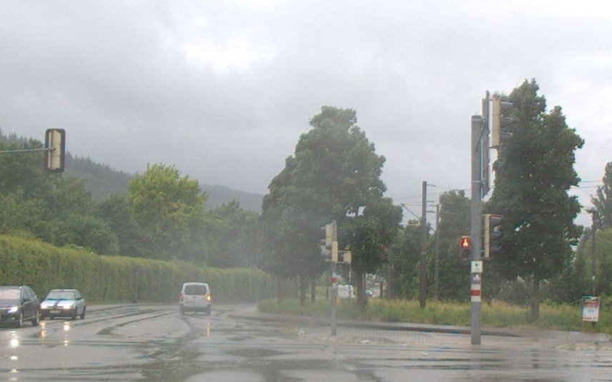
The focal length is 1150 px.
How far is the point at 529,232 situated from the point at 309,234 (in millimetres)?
11925

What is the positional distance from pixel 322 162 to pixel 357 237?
12.7 feet

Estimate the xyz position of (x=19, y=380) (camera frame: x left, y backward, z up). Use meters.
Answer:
(4.36, -17.19, -2.75)

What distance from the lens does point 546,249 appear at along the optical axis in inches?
1913

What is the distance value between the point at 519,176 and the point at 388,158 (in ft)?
26.8

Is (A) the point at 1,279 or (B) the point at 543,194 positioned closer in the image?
(B) the point at 543,194

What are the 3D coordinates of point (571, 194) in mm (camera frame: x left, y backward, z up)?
(-10417, -45784, -146)

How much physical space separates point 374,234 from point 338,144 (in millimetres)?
4579

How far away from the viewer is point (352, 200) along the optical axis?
53.3 metres

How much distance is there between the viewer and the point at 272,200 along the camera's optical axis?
64.4 metres

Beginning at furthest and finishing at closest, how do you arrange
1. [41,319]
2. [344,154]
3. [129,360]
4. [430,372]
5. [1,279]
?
[1,279] → [344,154] → [41,319] → [129,360] → [430,372]

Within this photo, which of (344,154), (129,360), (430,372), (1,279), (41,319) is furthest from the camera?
(1,279)

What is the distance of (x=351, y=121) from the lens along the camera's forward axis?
55.6m

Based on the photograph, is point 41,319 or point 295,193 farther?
point 295,193

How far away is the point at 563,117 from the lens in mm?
44779

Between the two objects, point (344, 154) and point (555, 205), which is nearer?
point (555, 205)

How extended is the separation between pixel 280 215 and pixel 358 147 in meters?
12.5

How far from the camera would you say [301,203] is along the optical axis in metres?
53.2

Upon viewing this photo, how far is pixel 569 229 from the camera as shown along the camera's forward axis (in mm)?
47009

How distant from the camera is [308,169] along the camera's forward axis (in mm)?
53955

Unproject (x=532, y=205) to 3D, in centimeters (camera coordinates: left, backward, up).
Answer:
(-890, -4564, -58)

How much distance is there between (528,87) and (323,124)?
10915 mm

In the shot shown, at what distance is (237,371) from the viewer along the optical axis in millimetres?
19542
